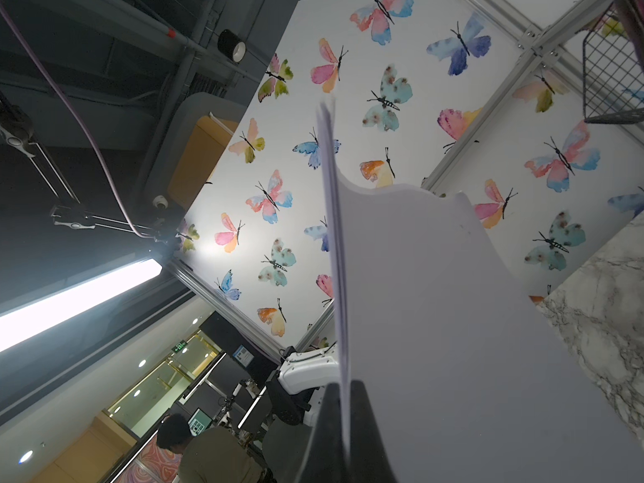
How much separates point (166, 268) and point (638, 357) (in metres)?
1.119

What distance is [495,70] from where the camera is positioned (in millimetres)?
630

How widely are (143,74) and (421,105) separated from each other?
2.652 m

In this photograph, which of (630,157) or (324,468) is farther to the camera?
(630,157)

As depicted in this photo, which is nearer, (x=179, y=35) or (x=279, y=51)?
(x=279, y=51)

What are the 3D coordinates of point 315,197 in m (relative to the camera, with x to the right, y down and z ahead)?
(-0.015, -0.123, 0.840)

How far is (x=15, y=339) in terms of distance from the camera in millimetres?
574

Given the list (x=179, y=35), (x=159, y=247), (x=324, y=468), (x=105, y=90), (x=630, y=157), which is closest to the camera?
(x=324, y=468)

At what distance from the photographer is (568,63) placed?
564 mm

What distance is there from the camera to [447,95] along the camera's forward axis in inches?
26.62

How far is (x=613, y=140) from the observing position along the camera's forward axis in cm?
59.9

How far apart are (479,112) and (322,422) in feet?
2.563

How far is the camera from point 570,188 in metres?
0.649

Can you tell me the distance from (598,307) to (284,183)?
792mm

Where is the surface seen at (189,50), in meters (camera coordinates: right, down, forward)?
(-0.970, -1.316, 2.109)

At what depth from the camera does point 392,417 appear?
0.085m

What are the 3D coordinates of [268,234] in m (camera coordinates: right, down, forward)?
(-0.165, -0.022, 0.896)

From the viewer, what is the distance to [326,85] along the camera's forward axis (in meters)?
0.757

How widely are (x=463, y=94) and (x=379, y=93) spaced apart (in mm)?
206

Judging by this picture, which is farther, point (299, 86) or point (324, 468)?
point (299, 86)

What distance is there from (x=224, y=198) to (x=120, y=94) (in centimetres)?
213.5

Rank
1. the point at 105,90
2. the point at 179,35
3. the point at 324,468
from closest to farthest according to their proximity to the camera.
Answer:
the point at 324,468 → the point at 179,35 → the point at 105,90

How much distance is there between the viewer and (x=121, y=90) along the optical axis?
2351 mm
